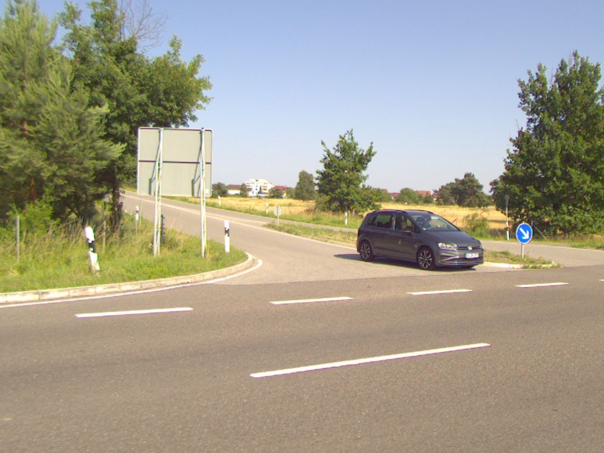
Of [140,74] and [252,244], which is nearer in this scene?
[140,74]

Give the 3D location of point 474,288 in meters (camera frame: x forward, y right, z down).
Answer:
(11.24, 3.43, 1.18)

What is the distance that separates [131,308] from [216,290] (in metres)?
2.04

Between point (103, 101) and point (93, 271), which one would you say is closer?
point (93, 271)

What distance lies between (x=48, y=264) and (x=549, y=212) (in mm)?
30715

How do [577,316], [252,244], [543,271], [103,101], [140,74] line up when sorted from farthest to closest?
[252,244] → [140,74] → [103,101] → [543,271] → [577,316]

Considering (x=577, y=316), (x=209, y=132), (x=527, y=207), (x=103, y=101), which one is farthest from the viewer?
(x=527, y=207)

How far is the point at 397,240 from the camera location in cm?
1614

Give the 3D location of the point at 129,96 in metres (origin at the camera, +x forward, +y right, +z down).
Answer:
(17.50, -5.29, -3.85)

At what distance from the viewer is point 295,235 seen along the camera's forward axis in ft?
87.5

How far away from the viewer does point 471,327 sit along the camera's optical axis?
7481mm

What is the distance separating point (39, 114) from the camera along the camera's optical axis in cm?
1437

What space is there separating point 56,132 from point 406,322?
35.4 feet

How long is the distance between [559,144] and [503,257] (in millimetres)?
20547

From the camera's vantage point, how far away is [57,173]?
604 inches

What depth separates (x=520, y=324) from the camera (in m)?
7.57

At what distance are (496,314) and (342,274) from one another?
5192 mm

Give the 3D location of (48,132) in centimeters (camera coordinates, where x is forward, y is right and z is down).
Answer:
(1494, -660, -237)

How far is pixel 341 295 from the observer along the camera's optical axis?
10.2 metres

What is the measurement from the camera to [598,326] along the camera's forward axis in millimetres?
7513

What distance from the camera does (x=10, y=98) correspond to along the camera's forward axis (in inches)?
581

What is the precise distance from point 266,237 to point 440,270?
473 inches

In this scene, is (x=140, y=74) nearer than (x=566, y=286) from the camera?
No
